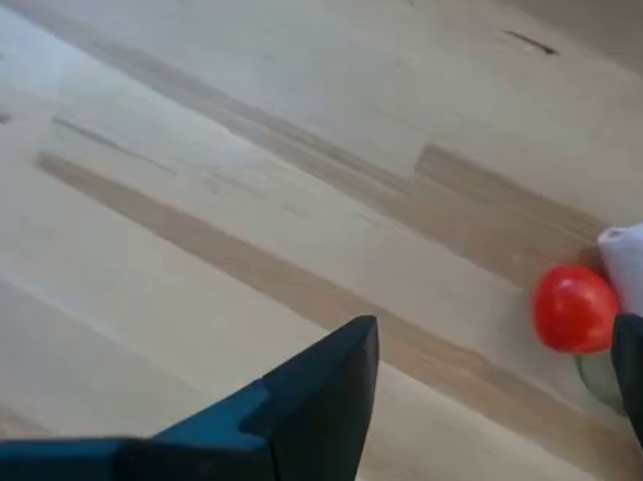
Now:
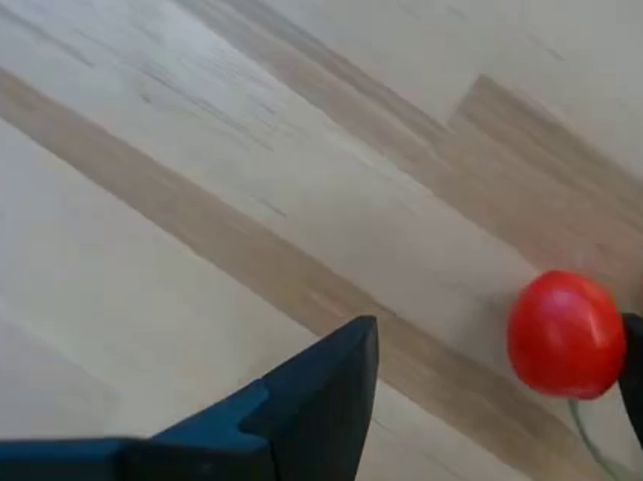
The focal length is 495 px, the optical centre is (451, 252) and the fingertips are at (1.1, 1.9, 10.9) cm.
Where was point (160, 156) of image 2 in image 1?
[228, 227]
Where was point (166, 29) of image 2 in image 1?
[222, 146]
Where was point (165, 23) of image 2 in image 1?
[221, 142]
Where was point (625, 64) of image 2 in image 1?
[525, 124]
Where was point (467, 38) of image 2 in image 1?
[414, 122]
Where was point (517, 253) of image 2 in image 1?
[477, 263]
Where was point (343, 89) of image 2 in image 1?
[340, 167]
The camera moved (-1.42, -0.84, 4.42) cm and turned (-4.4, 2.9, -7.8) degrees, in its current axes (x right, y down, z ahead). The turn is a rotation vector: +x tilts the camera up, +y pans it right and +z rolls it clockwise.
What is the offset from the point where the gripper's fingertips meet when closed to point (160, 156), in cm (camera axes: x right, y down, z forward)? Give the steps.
Same point in image 1: (228, 227)
Lens distortion: small
With the camera's turn undone = (228, 227) rotated by (4.4, -2.9, 7.8) degrees = (203, 155)
Shift in x = 203 - 160 = 43 px
Pixels from centre = 203 - 451 = -248 px
Depth = (focal length · move right - pixels from centre · move ahead) / shift = (495 · (-1.42) - (-248) · 4.42) / 43 = (-702.9 - (-1096.16)) / 43 = 393.26 / 43 = 9.1 cm
Right of the camera = (x - centre x) · depth / focal length = (160 - 451) · 9.1 / 495 = -5.3 cm
Down from the camera = (y - centre y) · depth / focal length = (156 - 252) · 9.1 / 495 = -1.8 cm
From the fingertips = (right, down, depth) - fingertips = (-5.3, -1.8, 9.1) - (1.1, 1.9, 10.9) = (-6.4, -3.7, -1.8) cm
Between the fingers? no
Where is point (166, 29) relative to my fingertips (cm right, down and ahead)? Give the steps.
Same point in image 1: (222, 146)
Lens distortion: small
With the camera's turn undone = (222, 146) rotated by (4.4, -2.9, 7.8) degrees = (205, 69)
Shift in y = 69 - 29 = 40 px
Pixels from centre = 69 - 252 = -183 px
Depth = (focal length · move down - pixels from centre · move ahead) / shift = (495 · (-0.84) - (-183) · 4.42) / 40 = (-415.8 - (-808.86)) / 40 = 393.06 / 40 = 9.8 cm
Right of the camera = (x - centre x) · depth / focal length = (166 - 451) · 9.8 / 495 = -5.6 cm
Down from the camera = (y - centre y) · depth / focal length = (29 - 252) · 9.8 / 495 = -4.4 cm
From the fingertips = (right, down, depth) - fingertips = (-5.6, -4.4, 9.8) - (1.1, 1.9, 10.9) = (-6.7, -6.3, -1.1) cm
Between the fingers? no
